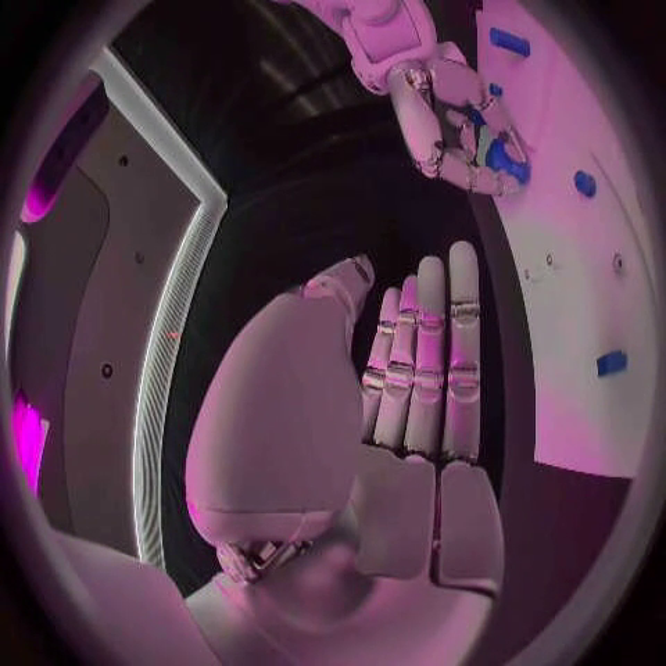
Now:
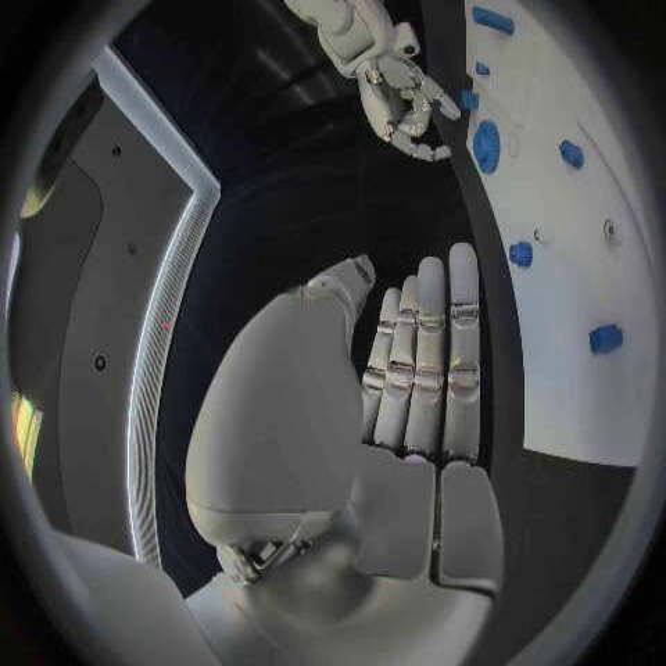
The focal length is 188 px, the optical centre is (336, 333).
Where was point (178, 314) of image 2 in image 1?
[185, 324]
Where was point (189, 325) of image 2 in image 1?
[196, 334]
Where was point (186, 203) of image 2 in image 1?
[193, 213]
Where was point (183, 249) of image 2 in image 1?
[190, 258]
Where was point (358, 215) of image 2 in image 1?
[365, 228]
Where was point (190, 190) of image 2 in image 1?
[197, 201]
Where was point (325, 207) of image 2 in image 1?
[331, 219]
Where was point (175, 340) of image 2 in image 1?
[182, 349]
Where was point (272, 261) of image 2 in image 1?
[279, 273]
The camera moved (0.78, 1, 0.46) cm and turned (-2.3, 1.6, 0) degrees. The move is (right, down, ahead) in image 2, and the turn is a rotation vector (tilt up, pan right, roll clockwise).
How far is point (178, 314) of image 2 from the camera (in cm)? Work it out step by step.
In image 1: (185, 324)
Lens distortion: too large to triangulate
Estimated depth ≈ 99.0 cm
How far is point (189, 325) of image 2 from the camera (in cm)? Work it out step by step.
In image 1: (196, 334)
Lens distortion: too large to triangulate
Estimated depth ≈ 95.0 cm
